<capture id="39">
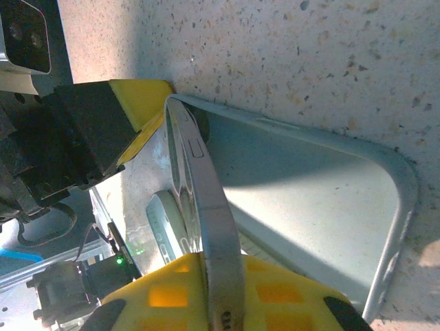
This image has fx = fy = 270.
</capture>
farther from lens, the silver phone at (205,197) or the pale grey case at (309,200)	the pale grey case
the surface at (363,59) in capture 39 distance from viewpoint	8.2 cm
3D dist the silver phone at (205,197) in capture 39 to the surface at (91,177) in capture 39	12.7 cm
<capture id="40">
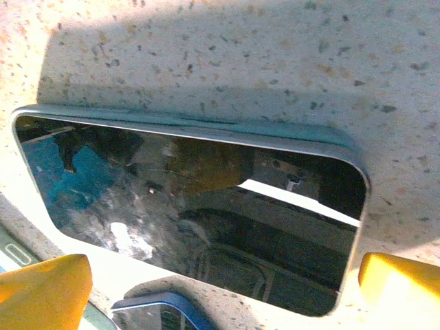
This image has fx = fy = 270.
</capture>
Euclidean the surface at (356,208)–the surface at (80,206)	11.9 cm
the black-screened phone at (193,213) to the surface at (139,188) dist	2.5 cm
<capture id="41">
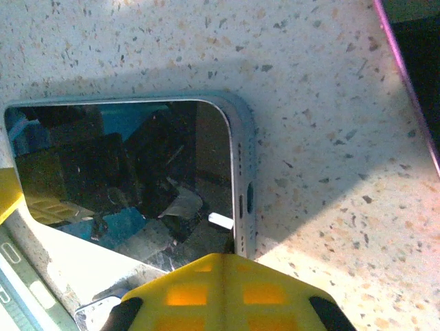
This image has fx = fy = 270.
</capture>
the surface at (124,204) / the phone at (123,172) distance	1.5 cm
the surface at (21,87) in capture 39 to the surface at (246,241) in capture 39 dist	18.5 cm
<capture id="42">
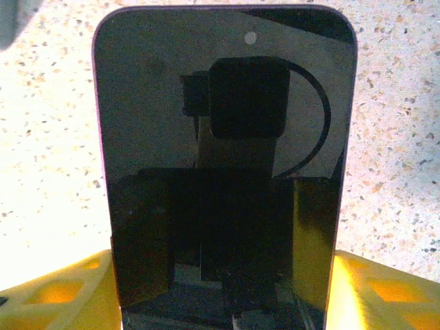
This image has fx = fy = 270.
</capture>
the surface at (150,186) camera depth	8.6 cm
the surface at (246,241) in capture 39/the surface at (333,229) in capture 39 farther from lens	the surface at (246,241) in capture 39
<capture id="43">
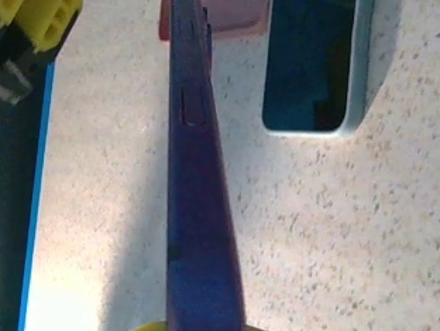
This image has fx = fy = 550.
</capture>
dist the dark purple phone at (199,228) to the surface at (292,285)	25.3 cm
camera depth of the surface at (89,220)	58.3 cm
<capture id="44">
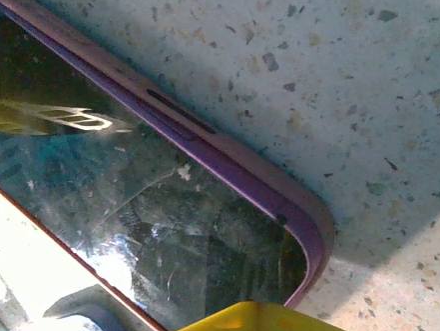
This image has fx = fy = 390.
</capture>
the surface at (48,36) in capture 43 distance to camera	31.6 cm
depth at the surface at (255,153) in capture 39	13.3 cm
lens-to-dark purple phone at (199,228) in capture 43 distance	7.3 cm
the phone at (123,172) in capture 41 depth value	11.6 cm
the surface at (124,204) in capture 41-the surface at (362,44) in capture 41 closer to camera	the surface at (362,44) in capture 41
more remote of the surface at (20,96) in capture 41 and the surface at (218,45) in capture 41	the surface at (20,96) in capture 41
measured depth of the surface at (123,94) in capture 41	12.0 cm
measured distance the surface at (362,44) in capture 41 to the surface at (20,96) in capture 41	18.0 cm
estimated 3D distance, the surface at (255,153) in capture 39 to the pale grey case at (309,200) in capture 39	3.5 cm
